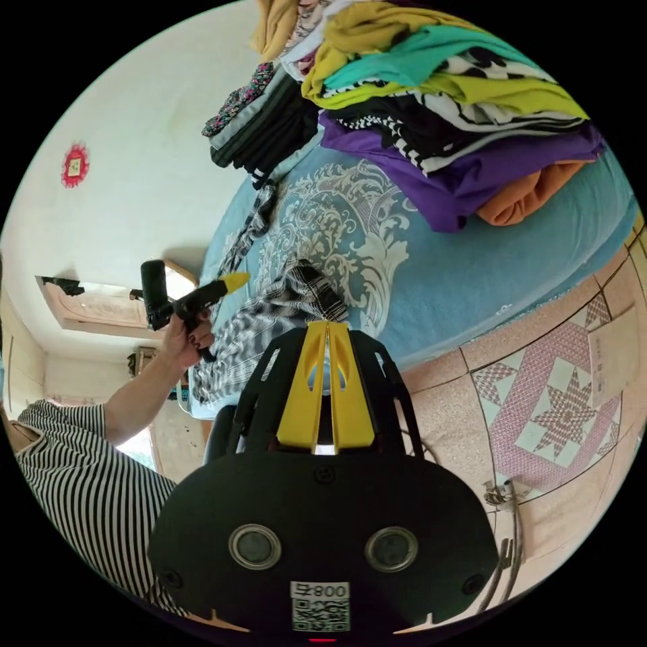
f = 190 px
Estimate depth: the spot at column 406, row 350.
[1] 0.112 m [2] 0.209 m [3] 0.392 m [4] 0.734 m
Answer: 2
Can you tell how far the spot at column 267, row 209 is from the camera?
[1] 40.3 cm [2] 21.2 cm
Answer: 1
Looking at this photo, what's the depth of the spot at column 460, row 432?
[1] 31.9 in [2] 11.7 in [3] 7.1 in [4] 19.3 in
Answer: 4
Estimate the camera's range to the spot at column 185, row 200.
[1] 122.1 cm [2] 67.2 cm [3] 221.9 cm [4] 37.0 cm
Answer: 2
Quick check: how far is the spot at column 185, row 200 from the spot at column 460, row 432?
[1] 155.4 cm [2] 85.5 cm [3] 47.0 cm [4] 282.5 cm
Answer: 1
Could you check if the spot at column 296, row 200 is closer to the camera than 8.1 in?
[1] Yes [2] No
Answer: 2
